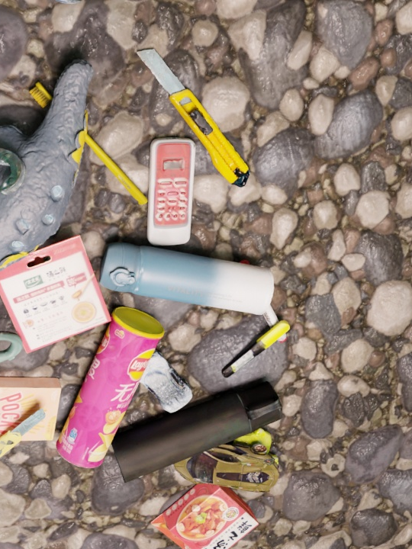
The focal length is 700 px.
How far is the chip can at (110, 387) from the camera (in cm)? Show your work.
Edge pixels: (142, 311), (69, 463)
Actual size parallel to the image plane ≈ 22.2 cm
Apparent size = √((142 − 69)² + (463 − 311)²) = 169 px
Distance from the camera = focal length × actual size ÷ apparent size = 700 × 22.2 ÷ 169 = 92.0 cm
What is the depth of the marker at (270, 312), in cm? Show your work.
Edge pixels: (241, 260), (283, 341)
Actual size parallel to the image plane ≈ 12.8 cm
Apparent size = √((283 − 241)² + (341 − 260)²) = 91 px
Distance from the camera = focal length × actual size ÷ apparent size = 700 × 12.8 ÷ 91 = 98.5 cm
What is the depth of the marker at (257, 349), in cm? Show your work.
Edge pixels: (223, 376), (289, 323)
Actual size parallel to the image plane ≈ 11.9 cm
Apparent size = √((289 − 223)² + (376 − 323)²) = 85 px
Distance from the camera = focal length × actual size ÷ apparent size = 700 × 11.9 ÷ 85 = 98.0 cm
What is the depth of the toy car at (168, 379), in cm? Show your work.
Edge pixels: (148, 361), (186, 404)
Actual size parallel to the image plane ≈ 8.0 cm
Apparent size = √((186 − 148)² + (404 − 361)²) = 57 px
Distance from the camera = focal length × actual size ÷ apparent size = 700 × 8.0 ÷ 57 = 98.2 cm
